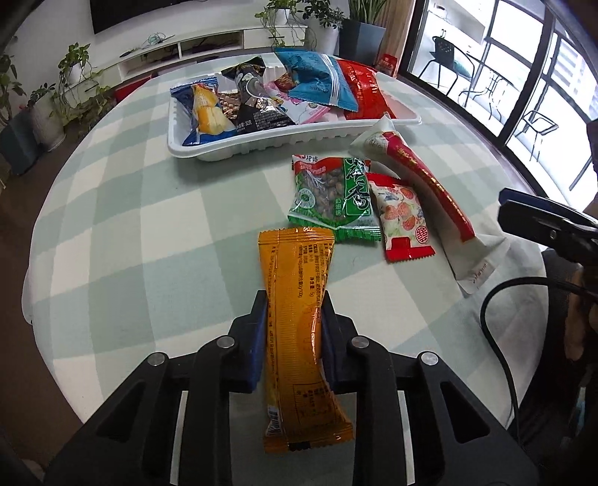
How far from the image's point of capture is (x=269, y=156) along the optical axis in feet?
0.683

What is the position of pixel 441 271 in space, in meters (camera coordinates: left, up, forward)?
(-0.118, -0.026, 0.154)

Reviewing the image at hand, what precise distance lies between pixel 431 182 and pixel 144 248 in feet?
0.733

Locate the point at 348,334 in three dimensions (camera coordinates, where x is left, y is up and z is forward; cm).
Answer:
(-2.4, -4.0, 9.0)

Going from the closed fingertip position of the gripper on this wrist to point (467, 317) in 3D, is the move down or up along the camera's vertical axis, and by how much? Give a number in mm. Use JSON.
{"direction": "down", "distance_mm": 27}

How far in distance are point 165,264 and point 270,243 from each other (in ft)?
0.250

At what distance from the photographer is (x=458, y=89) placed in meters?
1.735

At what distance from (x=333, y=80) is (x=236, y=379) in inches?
10.73

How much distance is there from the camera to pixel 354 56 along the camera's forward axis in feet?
5.263

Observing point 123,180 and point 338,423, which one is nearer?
point 338,423

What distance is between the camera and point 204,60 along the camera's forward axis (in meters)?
1.388

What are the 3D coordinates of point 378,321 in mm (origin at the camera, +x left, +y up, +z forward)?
(-55, -52, 134)

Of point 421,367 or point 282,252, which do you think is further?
point 282,252

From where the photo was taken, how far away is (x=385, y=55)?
1.565 metres

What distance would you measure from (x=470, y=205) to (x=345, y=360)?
24.0 cm

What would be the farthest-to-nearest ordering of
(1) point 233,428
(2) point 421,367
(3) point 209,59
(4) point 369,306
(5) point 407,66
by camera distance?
(5) point 407,66 > (3) point 209,59 > (4) point 369,306 > (1) point 233,428 > (2) point 421,367

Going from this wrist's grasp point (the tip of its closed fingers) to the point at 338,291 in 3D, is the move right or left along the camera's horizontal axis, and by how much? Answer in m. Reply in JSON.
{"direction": "right", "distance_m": 0.030}

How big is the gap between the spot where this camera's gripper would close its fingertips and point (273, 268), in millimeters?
21

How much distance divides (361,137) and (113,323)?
0.258 m

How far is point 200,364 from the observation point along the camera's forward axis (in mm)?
65

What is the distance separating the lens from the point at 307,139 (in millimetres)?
211

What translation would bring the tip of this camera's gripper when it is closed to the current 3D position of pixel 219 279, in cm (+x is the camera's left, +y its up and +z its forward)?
(4.6, 0.9, 1.2)

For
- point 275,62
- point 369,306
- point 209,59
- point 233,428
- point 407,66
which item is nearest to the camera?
point 233,428

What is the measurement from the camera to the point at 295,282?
0.122 meters

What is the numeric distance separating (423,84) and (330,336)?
286.6 centimetres

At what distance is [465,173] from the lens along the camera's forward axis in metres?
0.240

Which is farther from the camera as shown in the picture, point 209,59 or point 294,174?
point 209,59
